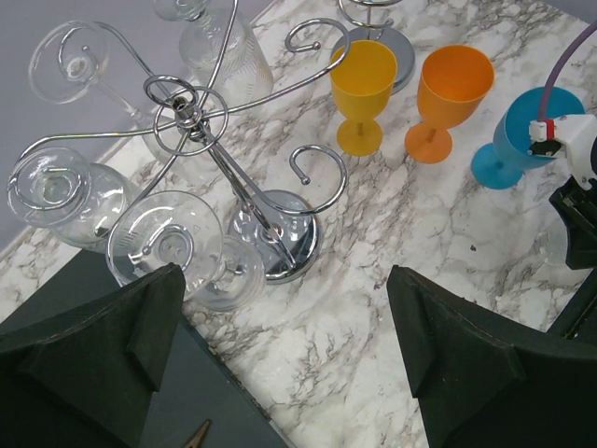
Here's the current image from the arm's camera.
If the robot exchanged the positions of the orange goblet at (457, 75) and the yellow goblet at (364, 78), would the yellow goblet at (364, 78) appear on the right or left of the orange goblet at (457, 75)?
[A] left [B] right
[B]
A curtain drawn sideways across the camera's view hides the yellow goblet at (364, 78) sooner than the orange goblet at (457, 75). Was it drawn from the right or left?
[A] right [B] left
[B]
